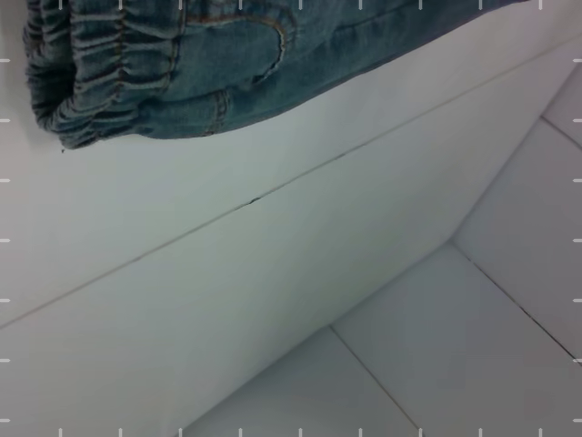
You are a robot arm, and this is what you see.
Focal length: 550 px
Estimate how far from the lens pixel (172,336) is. 60.6 cm
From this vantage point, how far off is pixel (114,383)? 59.2 cm
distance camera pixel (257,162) 45.5 cm
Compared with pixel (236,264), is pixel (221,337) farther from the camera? Yes
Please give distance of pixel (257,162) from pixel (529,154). 77.5 cm
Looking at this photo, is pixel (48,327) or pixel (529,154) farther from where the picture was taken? Pixel (529,154)
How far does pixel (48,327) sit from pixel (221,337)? 31.8 cm
